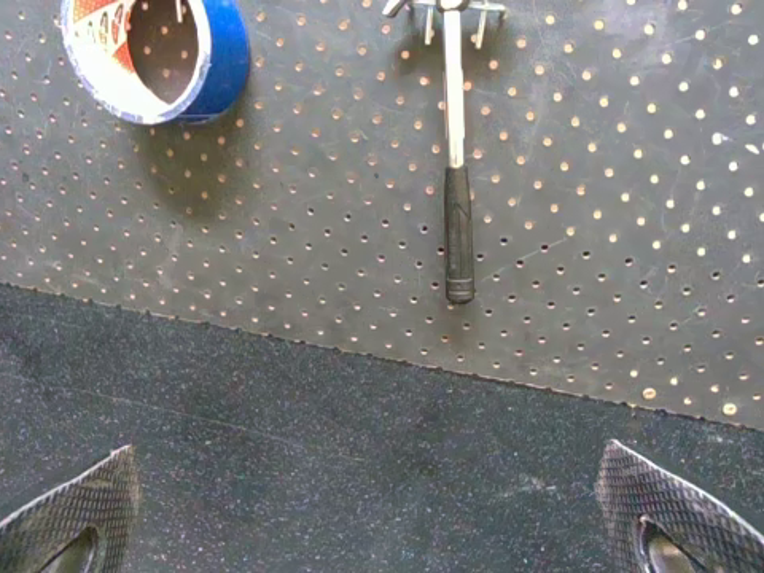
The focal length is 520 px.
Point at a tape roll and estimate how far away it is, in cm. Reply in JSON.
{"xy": [158, 58], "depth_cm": 33.2}
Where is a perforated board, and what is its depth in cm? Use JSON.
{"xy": [675, 137], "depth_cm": 28.5}
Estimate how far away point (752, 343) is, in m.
0.32
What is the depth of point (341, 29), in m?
0.30
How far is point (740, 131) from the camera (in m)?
0.28
